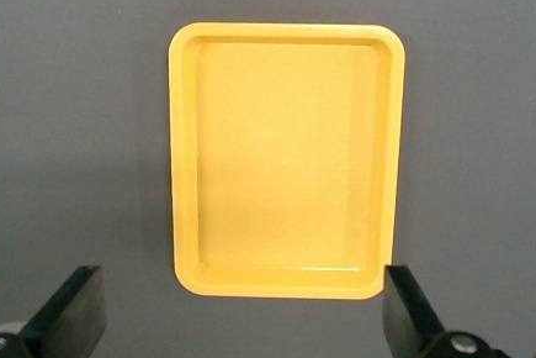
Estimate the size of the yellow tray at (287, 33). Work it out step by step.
True size ≈ 33.3 cm
Edge pixels: (282, 298), (287, 24)
Apparent size = √((287 − 282)² + (298 − 24)²) = 274 px
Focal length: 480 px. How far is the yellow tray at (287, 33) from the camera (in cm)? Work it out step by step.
Depth = focal length × true size / apparent size = 480 × 33.3 / 274 = 58.3 cm
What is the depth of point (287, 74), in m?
0.562
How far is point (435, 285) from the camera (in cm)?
60.7
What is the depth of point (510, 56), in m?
0.549
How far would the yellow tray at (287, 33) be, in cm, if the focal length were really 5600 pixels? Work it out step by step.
Depth = focal length × true size / apparent size = 5600 × 33.3 / 274 = 680.6 cm
